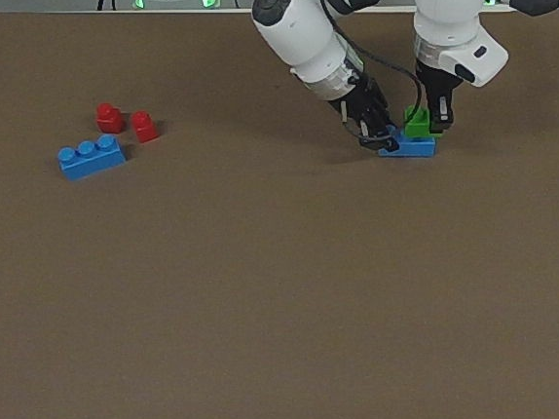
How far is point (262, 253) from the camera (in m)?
0.931
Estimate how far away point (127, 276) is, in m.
0.905
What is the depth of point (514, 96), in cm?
112.7
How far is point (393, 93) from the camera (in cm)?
112.4
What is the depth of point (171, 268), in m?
0.918
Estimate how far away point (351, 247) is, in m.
0.940
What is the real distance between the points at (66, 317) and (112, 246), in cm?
11.8
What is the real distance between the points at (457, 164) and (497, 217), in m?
0.118
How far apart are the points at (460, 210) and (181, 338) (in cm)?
46.9
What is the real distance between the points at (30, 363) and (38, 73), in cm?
54.8
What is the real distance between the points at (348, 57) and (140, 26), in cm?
55.9
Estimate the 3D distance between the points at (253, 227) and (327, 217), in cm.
12.0
